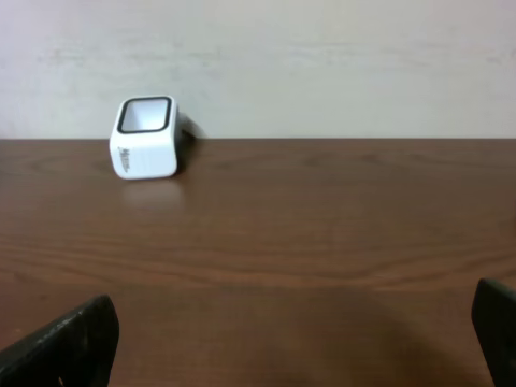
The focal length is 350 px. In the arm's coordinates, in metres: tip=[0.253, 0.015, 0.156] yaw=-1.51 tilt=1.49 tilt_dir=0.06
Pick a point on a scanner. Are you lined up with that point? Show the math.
Scanner: pixel (144, 137)
Going straight down, the gripper lands: below the picture
Offset right in the picture ≈ -0.192 m
Offset up in the picture ≈ 0.376 m
Picture right, in the arm's axes = (cos(yaw), sin(yaw)) = (cos(-1.51), sin(-1.51)) = (0.061, -0.998)
Picture up, in the arm's axes = (-sin(yaw), cos(yaw)) = (0.998, 0.061)
Move = offset right · picture right + offset up · picture up = -0.192 · (0.061, -0.998) + 0.376 · (0.998, 0.061) = (0.364, 0.215) m
Target = tip + move = (0.253, 0.015) + (0.364, 0.215) = (0.617, 0.230) m
Length of the move = √(0.364² + 0.215²) = 0.423 m
Lined up (within 0.02 m)? 0.423 ≥ 0.02, so no
